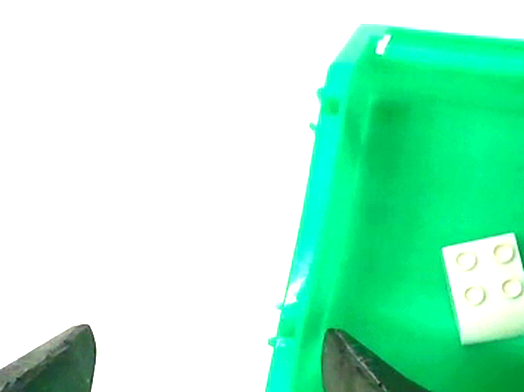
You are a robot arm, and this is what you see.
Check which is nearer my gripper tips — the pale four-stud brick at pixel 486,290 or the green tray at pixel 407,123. pale four-stud brick
